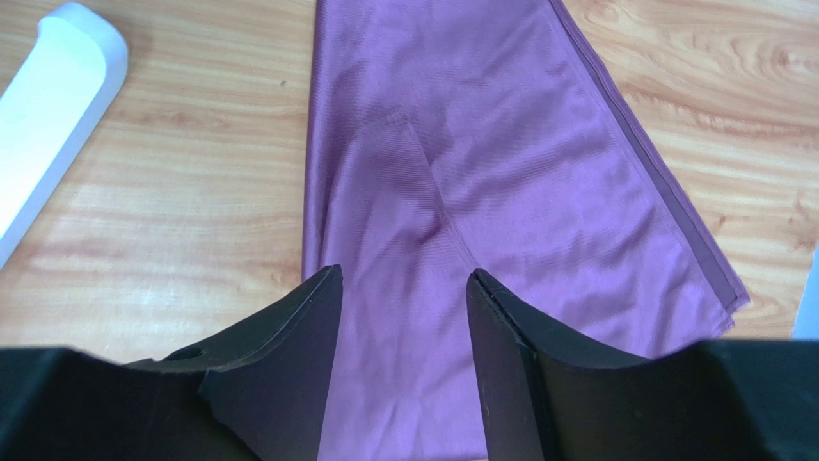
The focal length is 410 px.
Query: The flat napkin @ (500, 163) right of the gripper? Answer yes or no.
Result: Yes
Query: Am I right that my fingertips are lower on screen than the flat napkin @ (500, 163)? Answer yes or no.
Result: Yes.
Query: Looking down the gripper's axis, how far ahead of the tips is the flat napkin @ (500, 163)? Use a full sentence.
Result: The forward offset of the flat napkin @ (500, 163) from the gripper's fingertips along the tool axis is 12 centimeters.
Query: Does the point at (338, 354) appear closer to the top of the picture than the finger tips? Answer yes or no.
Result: No.
